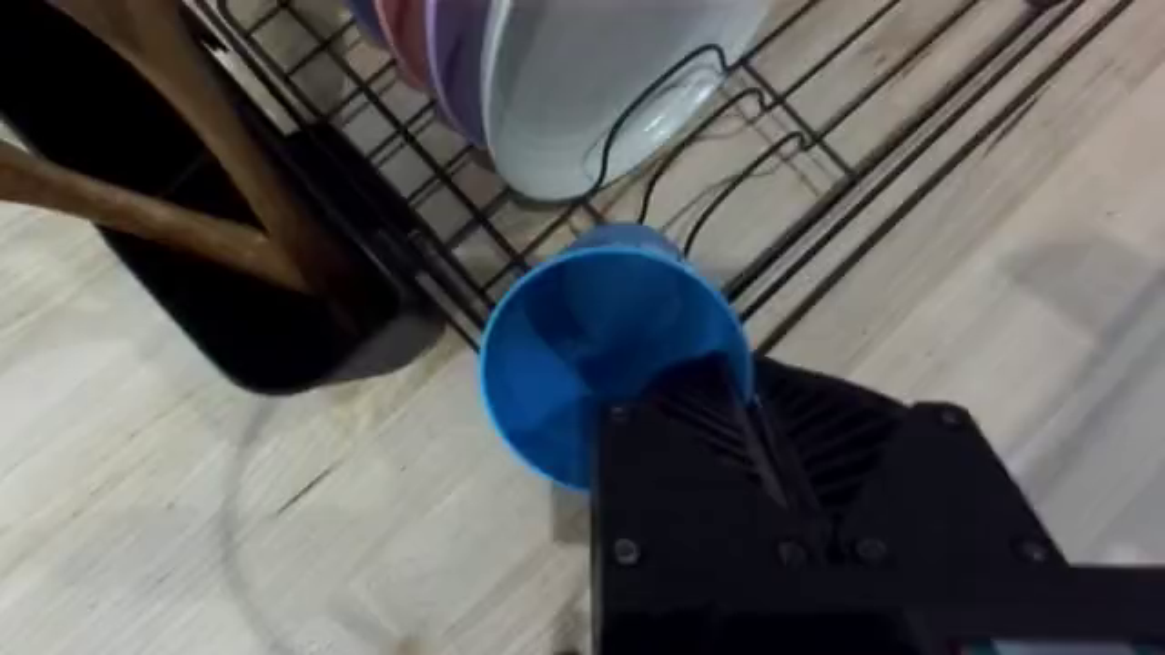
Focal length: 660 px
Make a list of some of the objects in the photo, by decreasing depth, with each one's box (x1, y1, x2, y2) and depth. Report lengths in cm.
- black dish rack: [195, 0, 1134, 353], 34.5 cm
- white bowl: [482, 0, 772, 200], 25.9 cm
- black utensil holder: [0, 0, 444, 395], 22.2 cm
- purple bowl: [426, 0, 490, 147], 20.2 cm
- wooden spoon: [49, 0, 359, 302], 16.7 cm
- wooden spoon: [0, 142, 308, 293], 16.2 cm

